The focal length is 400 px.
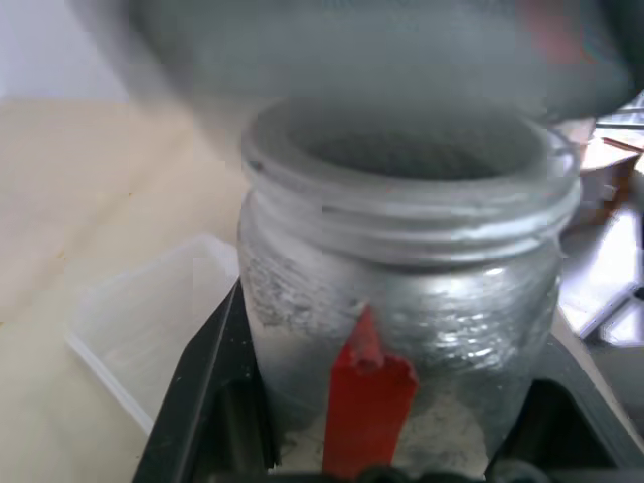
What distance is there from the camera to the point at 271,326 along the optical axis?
0.058 meters

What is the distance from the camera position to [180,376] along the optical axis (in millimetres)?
61

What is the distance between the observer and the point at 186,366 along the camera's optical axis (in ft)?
0.205

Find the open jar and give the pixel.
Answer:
(403, 301)

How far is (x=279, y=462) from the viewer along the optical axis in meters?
0.067

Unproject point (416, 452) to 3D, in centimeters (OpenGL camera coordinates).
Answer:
(1.4, -3.2, -6.0)

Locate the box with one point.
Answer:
(152,322)

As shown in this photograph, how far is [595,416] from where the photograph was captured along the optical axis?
0.059 metres

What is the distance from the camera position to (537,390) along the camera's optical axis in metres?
0.062

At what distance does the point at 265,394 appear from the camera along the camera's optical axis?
63mm

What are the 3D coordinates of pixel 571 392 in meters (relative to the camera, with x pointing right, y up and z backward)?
(0.038, -0.023, -0.060)

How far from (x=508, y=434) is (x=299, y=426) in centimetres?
3.4

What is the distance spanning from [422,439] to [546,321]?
26 millimetres

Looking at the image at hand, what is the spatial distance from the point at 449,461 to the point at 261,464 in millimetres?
30

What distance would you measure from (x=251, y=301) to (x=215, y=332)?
0.042 ft

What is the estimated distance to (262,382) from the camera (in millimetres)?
63
